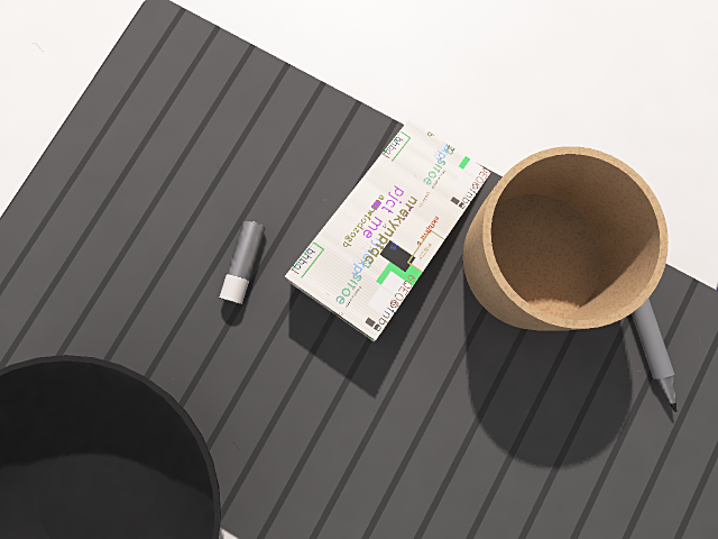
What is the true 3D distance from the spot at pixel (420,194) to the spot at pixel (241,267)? 4.7 inches.
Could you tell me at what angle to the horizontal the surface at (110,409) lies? 34 degrees.
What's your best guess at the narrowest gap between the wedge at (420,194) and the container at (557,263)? 0.3 inches.
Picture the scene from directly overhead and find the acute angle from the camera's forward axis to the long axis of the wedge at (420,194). 32 degrees.
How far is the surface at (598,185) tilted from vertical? 2 degrees.
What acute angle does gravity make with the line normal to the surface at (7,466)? 34 degrees.
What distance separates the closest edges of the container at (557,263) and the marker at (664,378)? 0.3 inches.
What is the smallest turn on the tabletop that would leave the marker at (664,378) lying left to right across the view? 75 degrees.
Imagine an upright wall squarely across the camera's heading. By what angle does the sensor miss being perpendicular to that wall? 9 degrees.
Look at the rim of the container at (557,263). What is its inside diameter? 3.4 inches.
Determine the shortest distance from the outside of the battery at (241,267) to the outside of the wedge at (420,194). 0.9 inches.
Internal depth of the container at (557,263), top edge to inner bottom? 2.7 inches.
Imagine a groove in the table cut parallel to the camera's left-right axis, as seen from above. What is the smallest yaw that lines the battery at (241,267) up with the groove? 74 degrees.
